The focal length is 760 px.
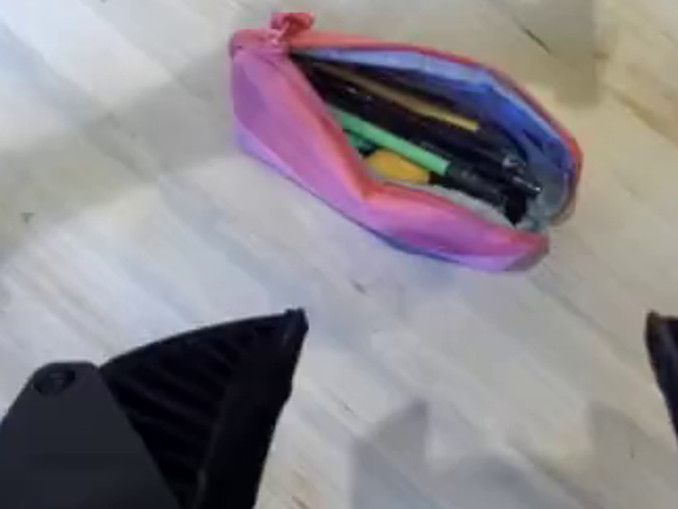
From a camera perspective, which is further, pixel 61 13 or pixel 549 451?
pixel 61 13

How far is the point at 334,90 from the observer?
1.583 feet

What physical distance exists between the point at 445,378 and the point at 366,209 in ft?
0.412

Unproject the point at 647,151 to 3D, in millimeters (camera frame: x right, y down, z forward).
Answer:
(208, -71, 493)

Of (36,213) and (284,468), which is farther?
(36,213)

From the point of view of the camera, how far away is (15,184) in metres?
0.535

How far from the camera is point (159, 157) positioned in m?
0.528

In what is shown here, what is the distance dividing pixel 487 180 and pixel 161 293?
21.9 centimetres

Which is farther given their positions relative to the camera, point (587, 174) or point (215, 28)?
point (215, 28)

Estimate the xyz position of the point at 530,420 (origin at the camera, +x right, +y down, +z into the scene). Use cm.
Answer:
(12.1, 10.5, 47.0)

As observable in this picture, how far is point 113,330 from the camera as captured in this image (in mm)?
510

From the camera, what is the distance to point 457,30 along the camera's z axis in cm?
52.4

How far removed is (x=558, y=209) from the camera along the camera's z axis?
463 mm

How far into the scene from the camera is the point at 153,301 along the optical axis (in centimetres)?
51.1

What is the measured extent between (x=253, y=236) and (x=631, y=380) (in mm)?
261

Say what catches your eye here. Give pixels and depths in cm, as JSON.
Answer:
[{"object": "bag", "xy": [407, 144], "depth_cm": 47.0}]

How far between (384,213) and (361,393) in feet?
0.407

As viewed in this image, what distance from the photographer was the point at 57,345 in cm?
51.2
